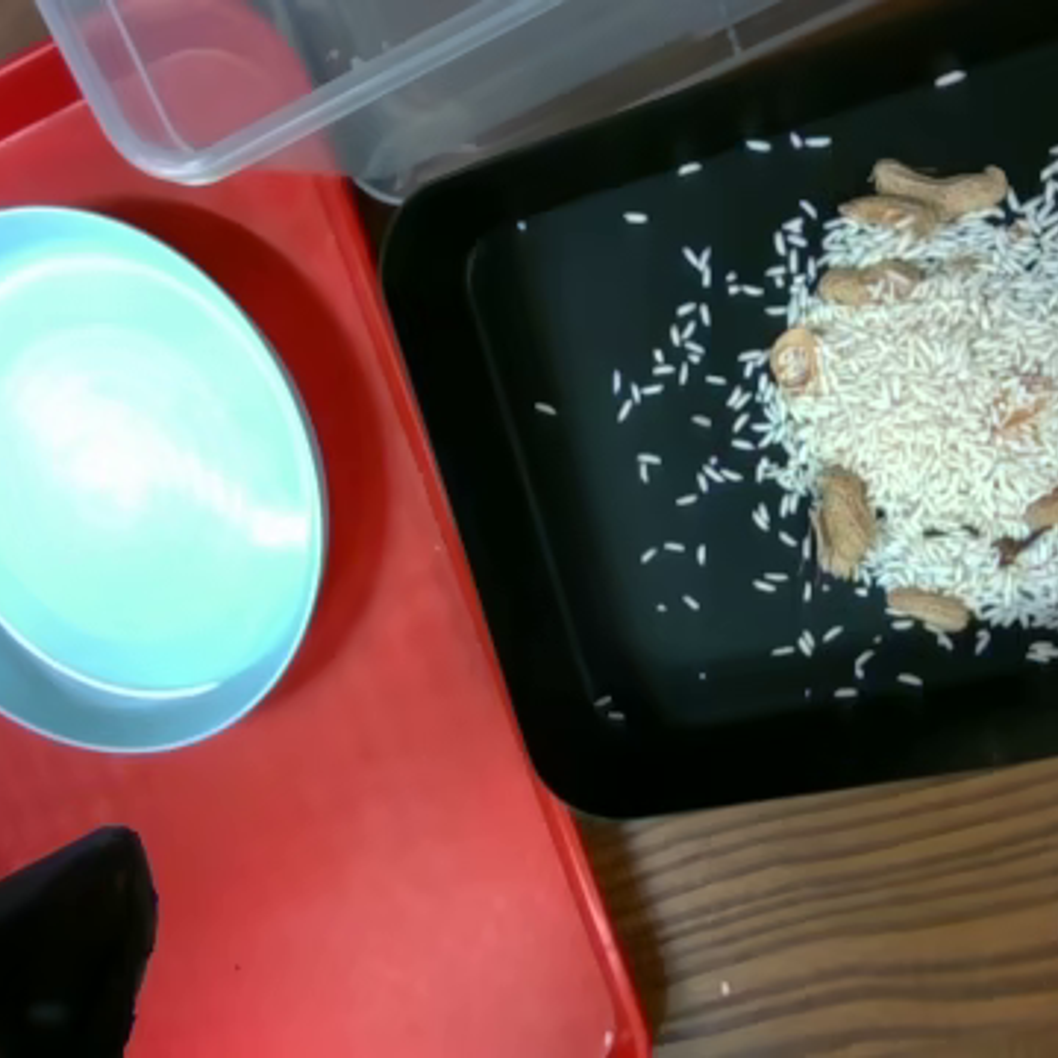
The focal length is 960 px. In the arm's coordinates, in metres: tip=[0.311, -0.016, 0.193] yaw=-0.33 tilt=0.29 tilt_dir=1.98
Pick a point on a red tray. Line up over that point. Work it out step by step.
Red tray: pixel (386, 927)
Where the gripper would land: (742, 501)
Error right in the image ≈ -0.126 m
Error up in the image ≈ -0.168 m
Image right, in the arm's axes = (cos(yaw), sin(yaw)) = (cos(-0.33), sin(-0.33)) = (0.946, -0.324)
Image up, in the arm's axes = (-sin(yaw), cos(yaw)) = (0.324, 0.946)
Move = error right × image right + error up × image up = -0.126 × (0.946, -0.324) + (-0.168) × (0.324, 0.946) = (-0.174, -0.118) m
Target = tip + move = (0.311, -0.016) + (-0.174, -0.118) = (0.137, -0.134) m
Distance to move = √((-0.174)² + (-0.118)²) = 0.210 m
Lined up before the move (within 0.02 m)? 0.210 ≥ 0.02, so no
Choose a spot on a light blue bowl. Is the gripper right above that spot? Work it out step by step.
Light blue bowl: pixel (83, 471)
Where the gripper would land: (742, 501)
Error right in the image ≈ -0.230 m
Error up in the image ≈ 0.001 m
Image right, in the arm's axes = (cos(yaw), sin(yaw)) = (cos(-0.33), sin(-0.33)) = (0.946, -0.324)
Image up, in the arm's axes = (-sin(yaw), cos(yaw)) = (0.324, 0.946)
Move = error right × image right + error up × image up = -0.230 × (0.946, -0.324) + 0.001 × (0.324, 0.946) = (-0.217, 0.075) m
Target = tip + move = (0.311, -0.016) + (-0.217, 0.075) = (0.094, 0.059) m
Distance to move = √((-0.217)² + 0.075²) = 0.230 m
Lined up (within 0.02 m)? 0.230 ≥ 0.02, so no
